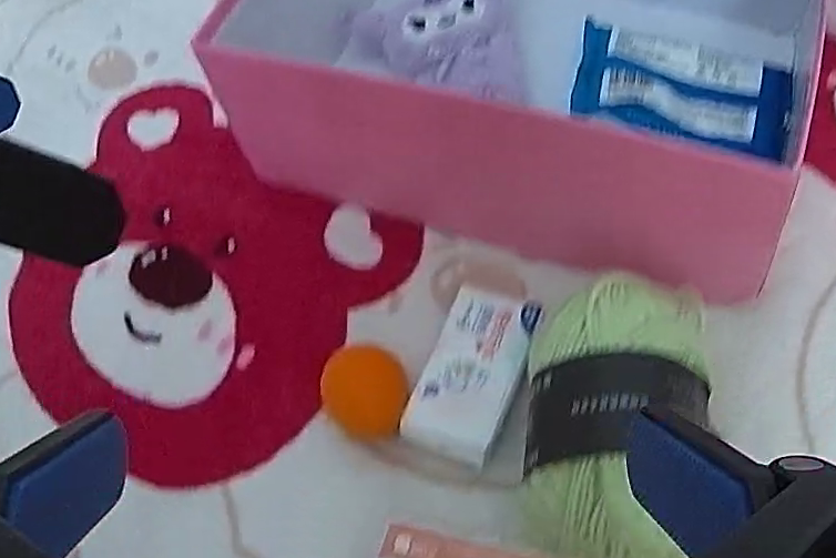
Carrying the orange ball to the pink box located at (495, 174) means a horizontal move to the right in the frame.
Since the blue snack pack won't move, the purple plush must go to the right in the image to meet it.
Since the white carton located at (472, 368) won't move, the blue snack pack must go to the left in the image to meet it.
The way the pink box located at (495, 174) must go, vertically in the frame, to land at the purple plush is up.
